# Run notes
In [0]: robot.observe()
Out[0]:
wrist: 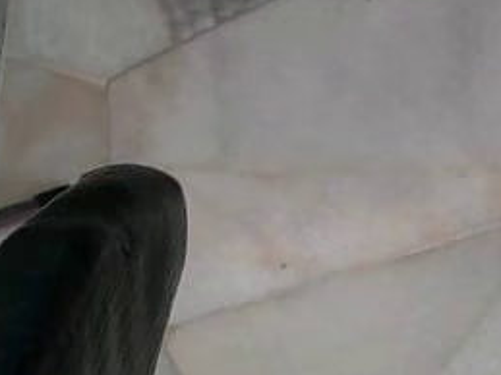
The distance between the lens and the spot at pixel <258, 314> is 710 mm.
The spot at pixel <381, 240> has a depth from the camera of 662 mm.
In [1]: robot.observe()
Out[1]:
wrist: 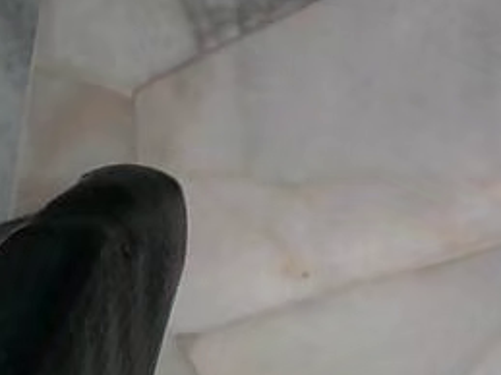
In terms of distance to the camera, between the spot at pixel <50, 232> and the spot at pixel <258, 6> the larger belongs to the spot at pixel <258, 6>.
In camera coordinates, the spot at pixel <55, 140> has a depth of 798 mm.
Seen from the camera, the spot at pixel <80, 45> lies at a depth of 779 mm.
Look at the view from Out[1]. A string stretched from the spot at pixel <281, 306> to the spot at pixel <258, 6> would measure 267 mm.
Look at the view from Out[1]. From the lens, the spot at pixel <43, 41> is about 798 mm away.
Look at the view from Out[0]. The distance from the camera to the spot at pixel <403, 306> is 659 mm.
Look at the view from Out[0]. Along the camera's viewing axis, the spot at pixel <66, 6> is 760 mm out.
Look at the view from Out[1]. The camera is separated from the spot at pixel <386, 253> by 668 mm.
